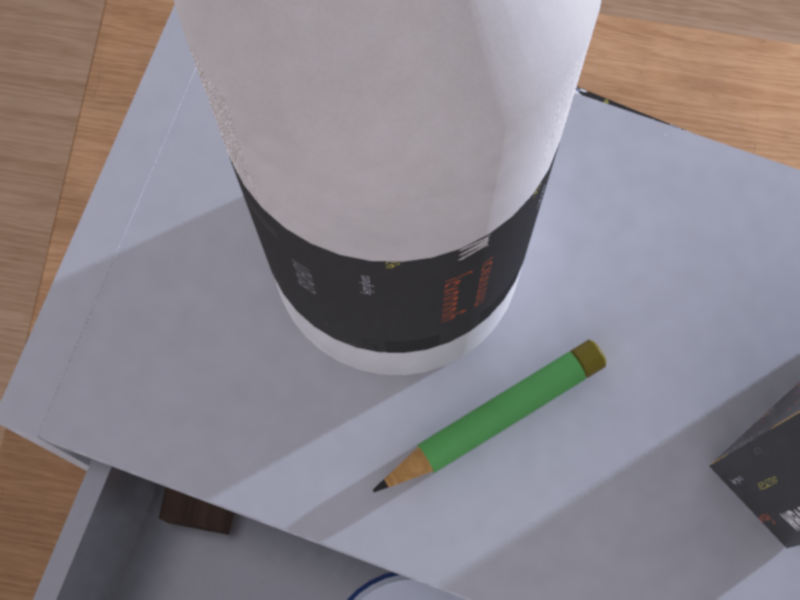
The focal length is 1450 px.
* **how much farther the point at x=28, y=307 is than the marker at x=499, y=413:** 60 inches.
* **the point at x=610, y=101 depth (from camera):** 44 inches.
* **greater camera distance (the point at x=643, y=113, the point at x=750, y=403):** The point at x=643, y=113.
* **camera-to-point at x=62, y=33 distance:** 83 inches.
* **depth of the point at x=149, y=153:** 21 inches.
* **the marker at x=499, y=413 distance from the point at x=610, y=101:** 26 inches.
* **straight-line distance the point at x=62, y=33 to the point at x=706, y=374:** 69 inches.
* **estimated depth of the point at x=706, y=374:** 20 inches.
